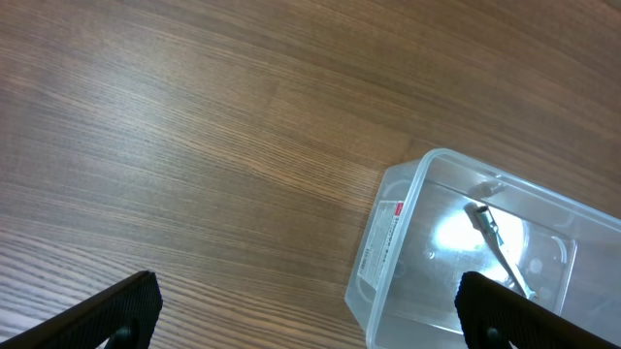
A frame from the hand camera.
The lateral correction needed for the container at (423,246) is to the right.
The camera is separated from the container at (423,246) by 36.8 cm.
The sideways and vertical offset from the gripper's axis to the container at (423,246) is 13.2 cm to the right and 16.5 cm down.
